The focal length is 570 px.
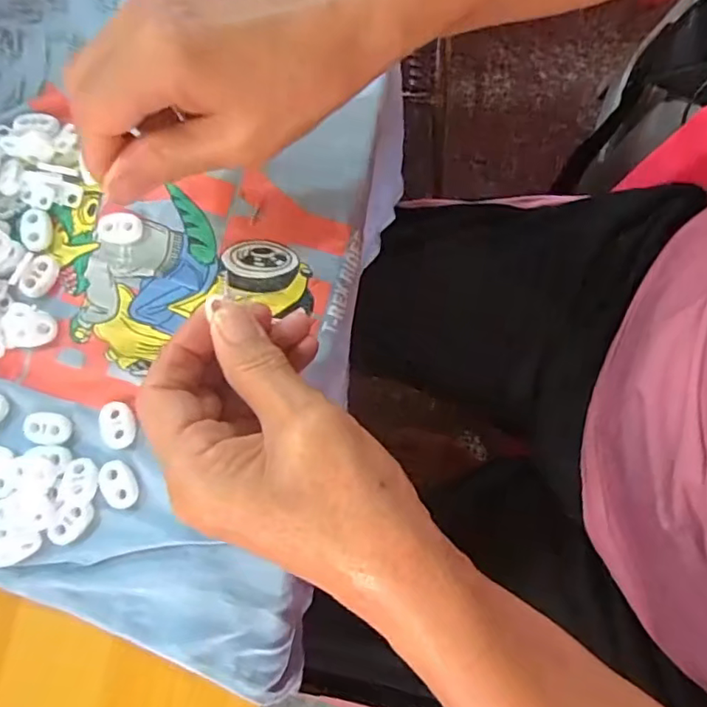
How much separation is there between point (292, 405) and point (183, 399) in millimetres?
44

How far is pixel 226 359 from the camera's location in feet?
0.719

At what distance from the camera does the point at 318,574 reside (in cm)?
19.5

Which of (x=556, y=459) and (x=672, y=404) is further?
(x=556, y=459)

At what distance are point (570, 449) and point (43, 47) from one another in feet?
1.341

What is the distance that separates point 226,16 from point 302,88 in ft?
0.120

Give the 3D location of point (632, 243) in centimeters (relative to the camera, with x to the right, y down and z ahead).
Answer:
(19.4, -7.6, 40.1)

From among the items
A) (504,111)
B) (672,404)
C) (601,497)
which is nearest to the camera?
(672,404)

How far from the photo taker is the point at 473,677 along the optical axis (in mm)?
192

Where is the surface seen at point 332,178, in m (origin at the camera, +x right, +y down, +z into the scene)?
(-0.011, -0.092, 0.303)

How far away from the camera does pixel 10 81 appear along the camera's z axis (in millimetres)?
318

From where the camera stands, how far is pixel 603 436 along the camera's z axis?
352 mm

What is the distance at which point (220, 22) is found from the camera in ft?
0.695

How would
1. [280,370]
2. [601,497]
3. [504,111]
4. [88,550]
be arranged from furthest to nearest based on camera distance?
[504,111], [601,497], [88,550], [280,370]

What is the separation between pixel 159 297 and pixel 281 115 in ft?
0.376

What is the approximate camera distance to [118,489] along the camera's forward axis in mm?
271

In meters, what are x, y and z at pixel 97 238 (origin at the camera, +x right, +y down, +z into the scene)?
(-0.134, -0.060, 0.300)

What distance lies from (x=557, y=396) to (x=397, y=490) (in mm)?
244

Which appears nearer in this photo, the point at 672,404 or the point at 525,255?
the point at 672,404

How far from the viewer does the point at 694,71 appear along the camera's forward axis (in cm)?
55.0

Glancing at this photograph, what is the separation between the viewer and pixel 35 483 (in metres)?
0.266

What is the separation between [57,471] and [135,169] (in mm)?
145

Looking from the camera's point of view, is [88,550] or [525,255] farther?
[525,255]
